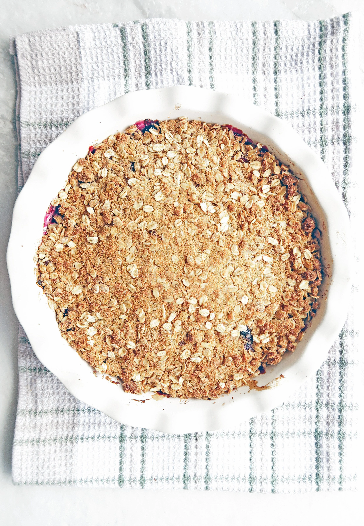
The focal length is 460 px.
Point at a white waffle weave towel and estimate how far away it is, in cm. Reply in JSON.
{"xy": [282, 91], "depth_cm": 42.4}
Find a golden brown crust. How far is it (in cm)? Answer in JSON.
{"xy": [180, 258], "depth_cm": 34.5}
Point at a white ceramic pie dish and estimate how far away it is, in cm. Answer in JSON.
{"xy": [46, 320], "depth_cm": 36.2}
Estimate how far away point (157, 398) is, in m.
0.37
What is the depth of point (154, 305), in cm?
34.8
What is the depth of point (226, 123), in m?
0.36
